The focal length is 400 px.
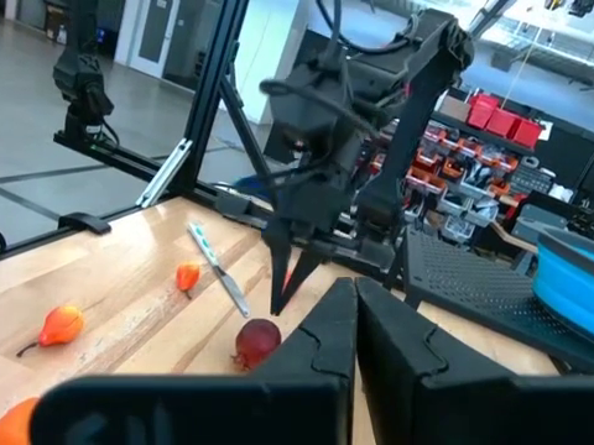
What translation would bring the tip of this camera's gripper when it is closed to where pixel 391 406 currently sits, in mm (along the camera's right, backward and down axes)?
(2, 39, 13)

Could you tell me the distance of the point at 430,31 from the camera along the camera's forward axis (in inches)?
19.72

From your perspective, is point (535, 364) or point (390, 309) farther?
point (535, 364)

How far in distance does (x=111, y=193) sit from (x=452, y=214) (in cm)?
222.8

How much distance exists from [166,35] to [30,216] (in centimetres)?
379.3

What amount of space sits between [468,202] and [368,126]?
6.303 feet

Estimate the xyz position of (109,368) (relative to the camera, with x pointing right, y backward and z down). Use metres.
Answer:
(-0.160, -0.346, 0.126)

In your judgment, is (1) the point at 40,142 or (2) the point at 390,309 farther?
(1) the point at 40,142

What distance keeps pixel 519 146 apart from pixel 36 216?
8.520 ft

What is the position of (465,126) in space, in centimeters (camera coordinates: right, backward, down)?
(88.2, -204.7, -50.0)

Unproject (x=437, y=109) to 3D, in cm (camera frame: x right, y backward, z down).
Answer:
(74.8, -209.4, -60.1)

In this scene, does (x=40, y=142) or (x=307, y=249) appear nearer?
(x=307, y=249)

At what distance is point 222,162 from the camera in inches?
141.13

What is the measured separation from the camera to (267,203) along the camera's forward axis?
0.839 metres

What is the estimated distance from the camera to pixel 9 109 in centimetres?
354.2

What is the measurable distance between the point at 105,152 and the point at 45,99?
164.25 inches

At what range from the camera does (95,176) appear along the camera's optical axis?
116.88 inches

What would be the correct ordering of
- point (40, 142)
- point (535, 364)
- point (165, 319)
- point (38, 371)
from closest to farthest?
point (38, 371)
point (165, 319)
point (535, 364)
point (40, 142)

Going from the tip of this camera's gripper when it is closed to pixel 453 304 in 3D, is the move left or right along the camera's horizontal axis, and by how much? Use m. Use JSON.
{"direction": "right", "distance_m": 0.137}

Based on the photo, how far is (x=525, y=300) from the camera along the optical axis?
455mm

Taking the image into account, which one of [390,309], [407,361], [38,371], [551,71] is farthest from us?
[551,71]

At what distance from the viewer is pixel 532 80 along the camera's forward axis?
423.3 centimetres

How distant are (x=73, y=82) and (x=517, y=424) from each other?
866 mm

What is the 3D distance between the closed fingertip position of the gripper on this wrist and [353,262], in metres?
0.621

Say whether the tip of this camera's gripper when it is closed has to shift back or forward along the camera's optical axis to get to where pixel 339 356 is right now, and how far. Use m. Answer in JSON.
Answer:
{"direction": "back", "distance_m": 0.046}

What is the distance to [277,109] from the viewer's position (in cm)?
34.3

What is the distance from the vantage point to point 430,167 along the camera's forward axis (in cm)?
218.1
